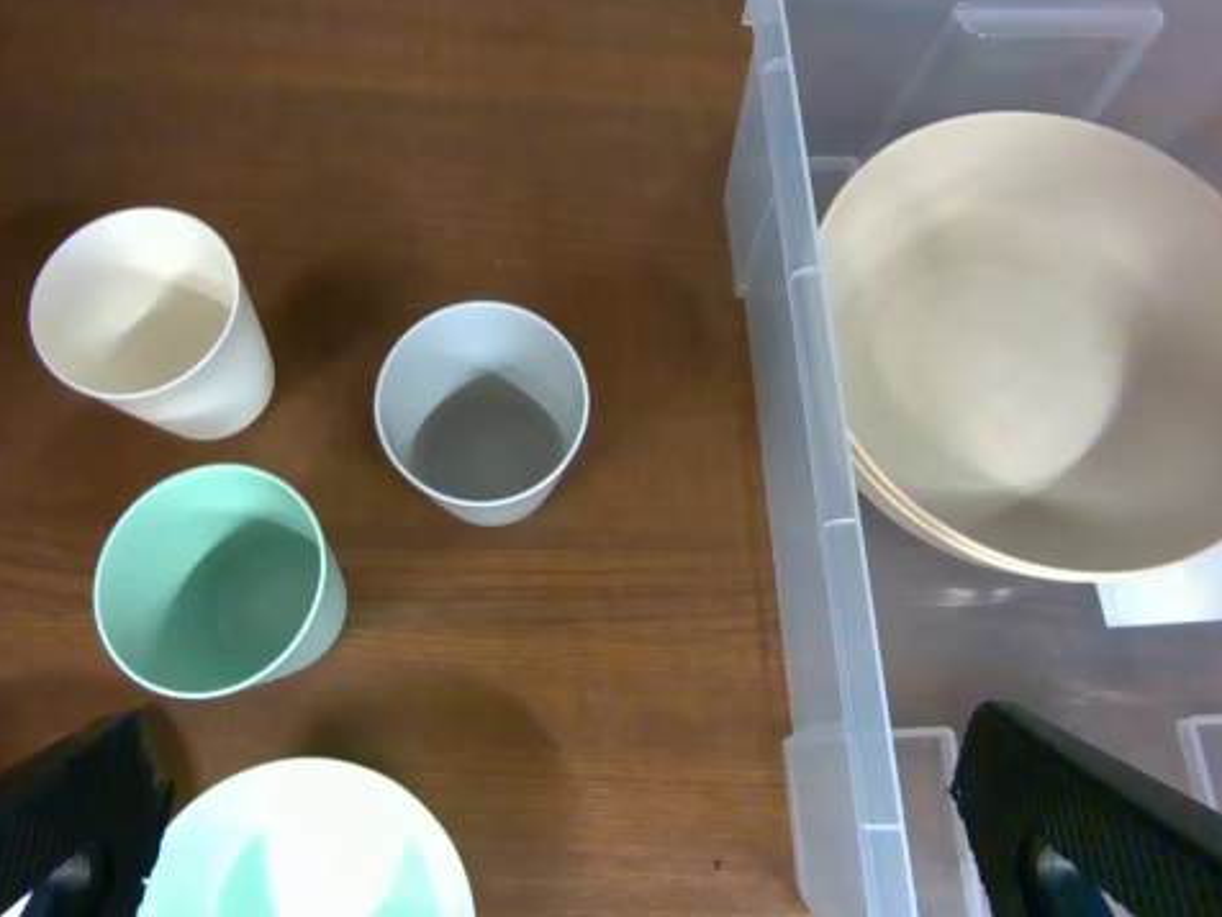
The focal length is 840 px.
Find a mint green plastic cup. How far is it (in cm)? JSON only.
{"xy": [216, 579], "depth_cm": 34.6}
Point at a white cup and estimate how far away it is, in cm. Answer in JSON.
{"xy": [147, 337], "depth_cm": 35.8}
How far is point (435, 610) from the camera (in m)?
0.36
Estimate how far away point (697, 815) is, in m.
0.34
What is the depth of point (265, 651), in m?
0.35
